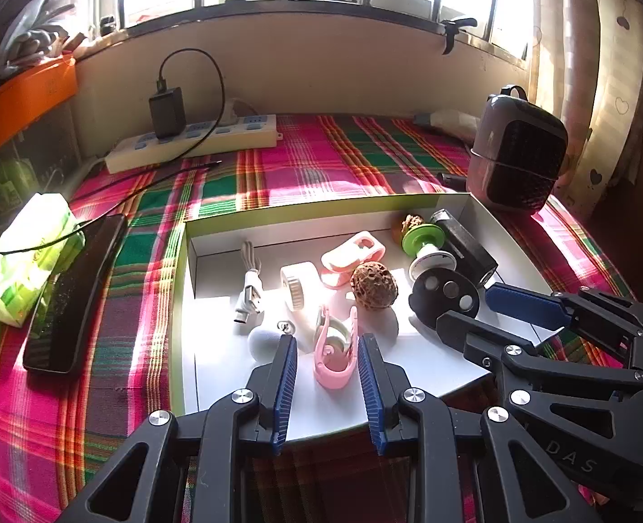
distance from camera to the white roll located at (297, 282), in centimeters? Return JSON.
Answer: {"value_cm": 15.5}
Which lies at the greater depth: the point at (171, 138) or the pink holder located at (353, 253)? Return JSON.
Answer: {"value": "point at (171, 138)"}
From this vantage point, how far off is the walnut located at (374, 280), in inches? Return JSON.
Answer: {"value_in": 6.2}
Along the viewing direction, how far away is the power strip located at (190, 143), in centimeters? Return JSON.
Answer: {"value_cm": 31.2}
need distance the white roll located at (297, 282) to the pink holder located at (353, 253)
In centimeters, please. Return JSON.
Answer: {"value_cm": 4.5}
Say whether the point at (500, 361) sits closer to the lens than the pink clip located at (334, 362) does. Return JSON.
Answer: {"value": true}
